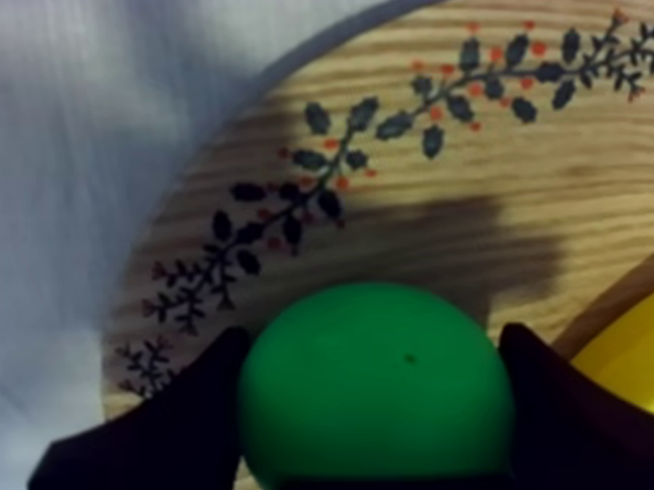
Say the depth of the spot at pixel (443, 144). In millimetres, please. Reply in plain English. Estimated at 126 mm.
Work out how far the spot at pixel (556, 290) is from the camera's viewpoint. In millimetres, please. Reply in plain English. 147 mm.
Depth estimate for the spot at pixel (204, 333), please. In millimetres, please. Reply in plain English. I'd say 145 mm.
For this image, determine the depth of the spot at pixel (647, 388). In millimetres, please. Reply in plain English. Its depth is about 130 mm.
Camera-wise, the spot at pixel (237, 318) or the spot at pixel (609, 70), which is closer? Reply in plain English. That would be the spot at pixel (609, 70).
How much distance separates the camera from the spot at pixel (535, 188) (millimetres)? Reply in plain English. Maybe 133 mm.
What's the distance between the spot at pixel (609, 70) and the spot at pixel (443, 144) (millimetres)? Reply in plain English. Estimated: 51 mm.
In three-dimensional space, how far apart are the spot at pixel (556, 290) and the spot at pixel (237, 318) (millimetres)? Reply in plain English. About 95 mm.
